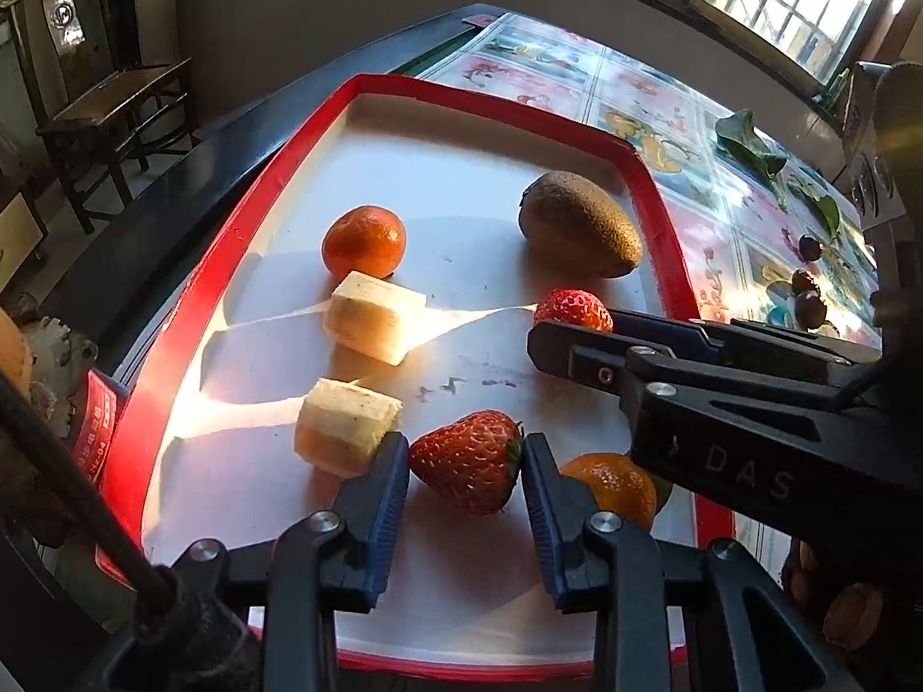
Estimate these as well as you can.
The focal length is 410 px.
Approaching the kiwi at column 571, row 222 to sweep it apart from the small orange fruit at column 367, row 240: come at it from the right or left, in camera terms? left
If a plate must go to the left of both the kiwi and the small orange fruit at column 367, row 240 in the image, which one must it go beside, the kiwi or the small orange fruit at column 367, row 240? the small orange fruit
